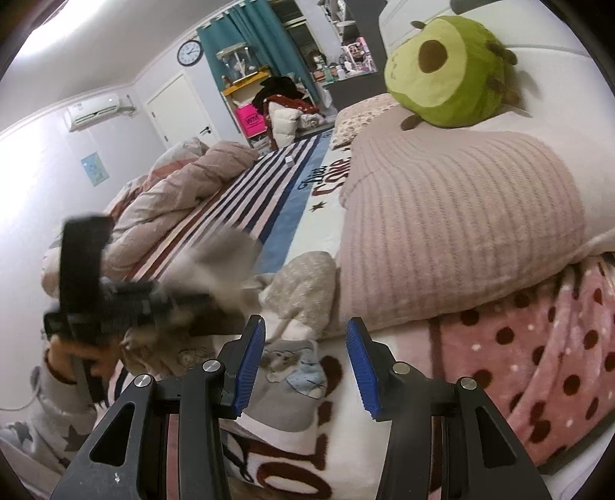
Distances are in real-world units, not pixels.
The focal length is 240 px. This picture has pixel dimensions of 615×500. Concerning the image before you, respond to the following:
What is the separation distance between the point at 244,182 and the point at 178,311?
2.974ft

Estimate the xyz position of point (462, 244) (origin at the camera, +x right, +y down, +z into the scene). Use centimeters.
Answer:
(12.9, -1.5, 15.6)

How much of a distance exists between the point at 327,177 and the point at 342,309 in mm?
480

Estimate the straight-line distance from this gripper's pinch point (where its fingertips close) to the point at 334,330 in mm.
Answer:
96

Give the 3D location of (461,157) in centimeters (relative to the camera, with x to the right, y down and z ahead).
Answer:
(17.4, -11.4, 19.5)

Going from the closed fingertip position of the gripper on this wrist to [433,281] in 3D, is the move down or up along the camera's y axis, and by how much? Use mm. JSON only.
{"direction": "up", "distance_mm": 22}

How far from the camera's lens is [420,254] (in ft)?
0.572

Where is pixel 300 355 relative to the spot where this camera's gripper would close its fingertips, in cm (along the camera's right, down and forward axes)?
(-0.1, 3.8, 5.3)

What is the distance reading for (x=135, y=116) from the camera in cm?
240.0

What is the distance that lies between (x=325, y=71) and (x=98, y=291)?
1754 mm

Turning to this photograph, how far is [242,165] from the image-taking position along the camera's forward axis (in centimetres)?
111.9

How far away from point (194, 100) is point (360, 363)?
11.996 ft

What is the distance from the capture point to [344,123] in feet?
2.574

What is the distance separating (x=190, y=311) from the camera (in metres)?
0.197

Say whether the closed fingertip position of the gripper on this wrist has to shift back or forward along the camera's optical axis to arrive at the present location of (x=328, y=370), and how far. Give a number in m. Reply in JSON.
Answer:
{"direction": "forward", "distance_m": 0.074}

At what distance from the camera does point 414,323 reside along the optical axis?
195 millimetres

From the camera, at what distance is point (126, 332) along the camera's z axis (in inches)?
5.81

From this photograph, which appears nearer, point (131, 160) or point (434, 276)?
point (434, 276)

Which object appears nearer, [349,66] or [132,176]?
[349,66]

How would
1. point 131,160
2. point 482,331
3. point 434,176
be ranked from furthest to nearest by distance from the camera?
1. point 131,160
2. point 434,176
3. point 482,331

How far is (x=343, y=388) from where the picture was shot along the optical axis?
0.183 m

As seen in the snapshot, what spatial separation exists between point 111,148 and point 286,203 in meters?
3.130

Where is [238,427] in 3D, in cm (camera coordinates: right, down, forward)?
(-5.4, 14.4, 16.7)

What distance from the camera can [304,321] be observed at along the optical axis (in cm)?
19.6

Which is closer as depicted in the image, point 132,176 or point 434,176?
point 434,176

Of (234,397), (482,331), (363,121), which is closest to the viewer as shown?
(234,397)

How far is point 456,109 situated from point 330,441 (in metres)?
0.517
